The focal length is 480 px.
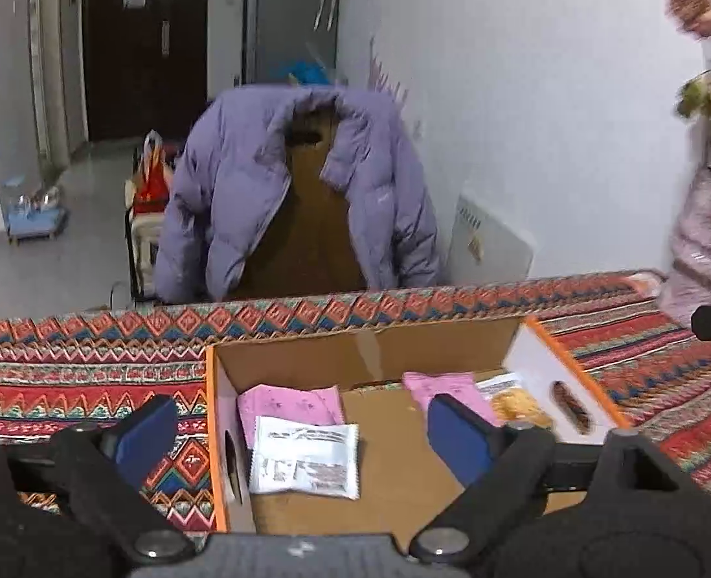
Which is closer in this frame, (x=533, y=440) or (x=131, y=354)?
(x=533, y=440)

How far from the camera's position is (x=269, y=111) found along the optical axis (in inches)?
41.98

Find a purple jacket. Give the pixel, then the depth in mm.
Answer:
(248, 164), 1082 mm

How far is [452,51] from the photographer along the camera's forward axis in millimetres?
1508

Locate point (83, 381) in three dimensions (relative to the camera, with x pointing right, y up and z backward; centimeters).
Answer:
(-27.6, -9.6, -43.3)

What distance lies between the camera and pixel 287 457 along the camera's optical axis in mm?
360

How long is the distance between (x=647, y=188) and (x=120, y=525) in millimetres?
1047

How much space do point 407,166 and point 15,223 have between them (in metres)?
2.231

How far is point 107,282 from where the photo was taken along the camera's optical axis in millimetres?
1989

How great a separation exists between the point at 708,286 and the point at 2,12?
10.384 feet

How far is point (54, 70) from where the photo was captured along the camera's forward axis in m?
3.016

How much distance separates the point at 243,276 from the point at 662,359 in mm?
979

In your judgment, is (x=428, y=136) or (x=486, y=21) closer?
(x=486, y=21)

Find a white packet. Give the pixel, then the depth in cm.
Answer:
(304, 464), 35.9 cm

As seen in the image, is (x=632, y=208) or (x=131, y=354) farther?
(x=632, y=208)

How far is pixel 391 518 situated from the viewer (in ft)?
1.139

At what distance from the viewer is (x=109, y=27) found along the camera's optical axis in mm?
3540

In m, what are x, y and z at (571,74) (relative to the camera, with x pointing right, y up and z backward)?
(0.536, 0.510, -1.009)

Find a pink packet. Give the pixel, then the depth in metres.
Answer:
(288, 404), 0.417 metres

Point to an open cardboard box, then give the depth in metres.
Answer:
[372, 350], 0.460 metres

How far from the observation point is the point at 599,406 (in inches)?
15.19
